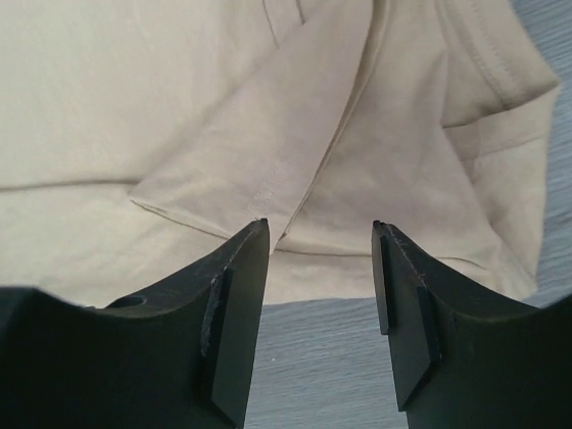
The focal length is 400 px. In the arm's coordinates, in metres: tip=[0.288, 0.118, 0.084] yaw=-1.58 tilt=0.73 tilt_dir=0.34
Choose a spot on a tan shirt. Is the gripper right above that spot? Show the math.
Tan shirt: at (323, 87)
Spot straight below the gripper: (358, 195)
Offset right in the image: about -0.020 m
Offset up in the image: about 0.055 m
Image right, in the arm's axes = (cos(yaw), sin(yaw)) = (cos(-1.58), sin(-1.58)) = (-0.009, -1.000)
Image up, in the arm's axes = (-sin(yaw), cos(yaw)) = (1.000, -0.009)
Move = offset right * image right + offset up * image up = -0.020 * (-0.009, -1.000) + 0.055 * (1.000, -0.009) = (0.055, 0.020) m
Target = tip + move = (0.288, 0.118) + (0.055, 0.020) = (0.343, 0.138) m
Distance to move = sqrt(0.055^2 + 0.020^2) = 0.059 m
Lined up (within 0.02 m)? 0.059 >= 0.02, so no
